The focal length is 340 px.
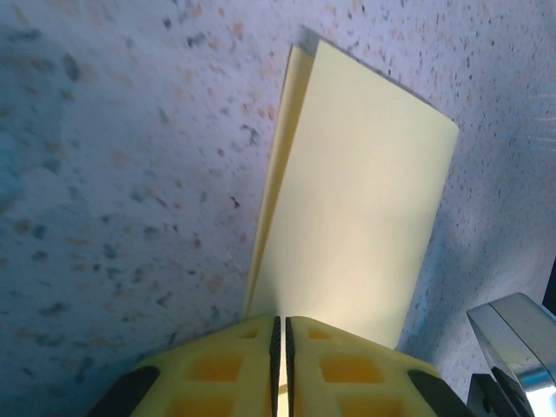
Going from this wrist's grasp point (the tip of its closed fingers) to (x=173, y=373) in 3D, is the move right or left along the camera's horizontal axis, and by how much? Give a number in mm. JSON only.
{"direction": "left", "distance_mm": 20}

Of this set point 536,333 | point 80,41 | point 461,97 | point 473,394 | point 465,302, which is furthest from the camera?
point 465,302

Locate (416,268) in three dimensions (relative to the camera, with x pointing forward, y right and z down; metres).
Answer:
(0.154, 0.063, 0.028)

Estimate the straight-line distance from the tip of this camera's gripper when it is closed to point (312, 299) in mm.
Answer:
16

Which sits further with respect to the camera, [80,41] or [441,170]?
[441,170]

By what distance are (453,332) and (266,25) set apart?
22.7 cm

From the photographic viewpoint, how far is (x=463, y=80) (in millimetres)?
145

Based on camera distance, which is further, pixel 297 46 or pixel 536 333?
pixel 536 333

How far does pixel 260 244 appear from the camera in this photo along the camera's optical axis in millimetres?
85

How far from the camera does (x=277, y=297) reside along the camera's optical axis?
9.4cm

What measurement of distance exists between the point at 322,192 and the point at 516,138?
19.5 cm

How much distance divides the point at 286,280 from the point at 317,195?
0.03 meters

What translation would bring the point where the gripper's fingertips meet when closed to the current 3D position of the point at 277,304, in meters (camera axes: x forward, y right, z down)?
(0.001, -0.001, -0.007)

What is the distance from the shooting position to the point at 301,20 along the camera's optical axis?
78 millimetres

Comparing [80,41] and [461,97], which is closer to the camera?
[80,41]

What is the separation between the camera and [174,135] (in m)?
0.06

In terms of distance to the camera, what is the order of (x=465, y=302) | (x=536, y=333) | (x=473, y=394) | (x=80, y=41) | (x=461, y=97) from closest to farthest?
(x=80, y=41), (x=536, y=333), (x=461, y=97), (x=473, y=394), (x=465, y=302)

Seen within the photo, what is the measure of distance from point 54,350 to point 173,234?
1.10 inches

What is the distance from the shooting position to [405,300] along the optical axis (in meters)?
0.15

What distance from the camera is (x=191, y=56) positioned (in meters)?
0.06

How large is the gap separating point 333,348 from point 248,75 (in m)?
0.06

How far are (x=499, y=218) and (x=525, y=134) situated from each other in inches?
2.41

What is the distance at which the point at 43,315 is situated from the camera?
0.06m

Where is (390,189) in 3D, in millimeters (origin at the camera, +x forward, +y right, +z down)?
(123, 41, -7)

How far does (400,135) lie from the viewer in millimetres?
119

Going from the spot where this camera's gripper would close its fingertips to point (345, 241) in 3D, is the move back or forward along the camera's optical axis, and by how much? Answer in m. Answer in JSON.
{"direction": "forward", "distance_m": 0.017}

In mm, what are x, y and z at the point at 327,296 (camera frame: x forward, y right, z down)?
(110, 16, 29)
